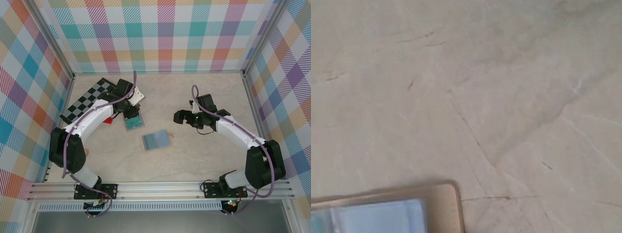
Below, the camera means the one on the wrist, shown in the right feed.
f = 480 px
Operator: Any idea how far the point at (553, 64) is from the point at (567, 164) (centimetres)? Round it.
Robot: approximately 4 cm
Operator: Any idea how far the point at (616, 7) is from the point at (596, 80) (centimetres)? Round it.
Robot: approximately 3 cm
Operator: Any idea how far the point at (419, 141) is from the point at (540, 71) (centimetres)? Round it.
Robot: approximately 7 cm
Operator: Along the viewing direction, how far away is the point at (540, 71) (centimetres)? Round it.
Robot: approximately 21 cm
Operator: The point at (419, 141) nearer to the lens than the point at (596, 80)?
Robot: nope
